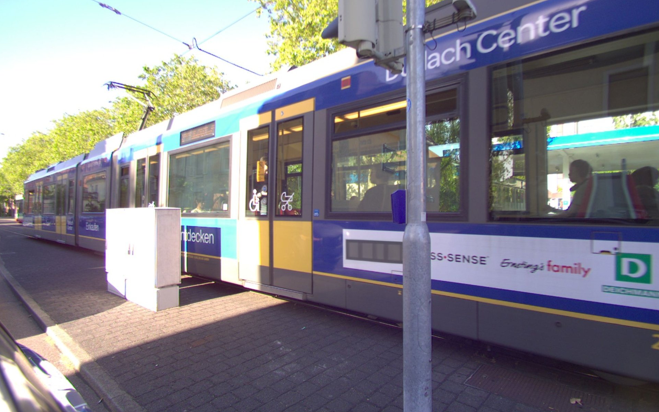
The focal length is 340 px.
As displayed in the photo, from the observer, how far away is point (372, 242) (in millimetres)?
3541

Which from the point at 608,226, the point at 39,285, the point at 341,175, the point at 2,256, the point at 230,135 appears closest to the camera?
the point at 608,226

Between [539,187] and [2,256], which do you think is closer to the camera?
[539,187]

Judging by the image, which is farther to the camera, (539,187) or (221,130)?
(221,130)

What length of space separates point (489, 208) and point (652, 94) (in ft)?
9.34

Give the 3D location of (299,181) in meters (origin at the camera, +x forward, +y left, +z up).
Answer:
(4.27, 0.38, 0.30)

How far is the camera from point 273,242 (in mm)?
4567

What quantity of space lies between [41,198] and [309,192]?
16277mm

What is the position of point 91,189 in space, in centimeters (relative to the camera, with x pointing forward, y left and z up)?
(1033, 724, 48)

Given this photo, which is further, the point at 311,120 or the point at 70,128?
the point at 70,128

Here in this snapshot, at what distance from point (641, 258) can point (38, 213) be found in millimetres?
19451

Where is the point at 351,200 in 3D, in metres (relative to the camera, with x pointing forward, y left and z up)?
(3.77, -0.23, 0.06)

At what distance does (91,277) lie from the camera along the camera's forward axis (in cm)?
709

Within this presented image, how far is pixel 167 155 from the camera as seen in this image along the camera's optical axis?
22.4 ft

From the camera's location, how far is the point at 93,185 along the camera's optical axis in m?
9.57

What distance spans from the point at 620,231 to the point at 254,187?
3.99 metres

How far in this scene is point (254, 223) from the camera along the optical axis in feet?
15.8

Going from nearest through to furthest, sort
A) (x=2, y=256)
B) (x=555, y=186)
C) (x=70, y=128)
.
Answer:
(x=555, y=186) < (x=2, y=256) < (x=70, y=128)

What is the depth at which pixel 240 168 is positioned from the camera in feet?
16.6

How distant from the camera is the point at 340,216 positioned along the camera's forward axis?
385 centimetres

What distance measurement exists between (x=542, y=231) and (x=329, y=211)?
2071mm

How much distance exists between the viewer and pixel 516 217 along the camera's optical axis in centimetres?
269

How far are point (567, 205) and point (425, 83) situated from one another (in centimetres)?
151
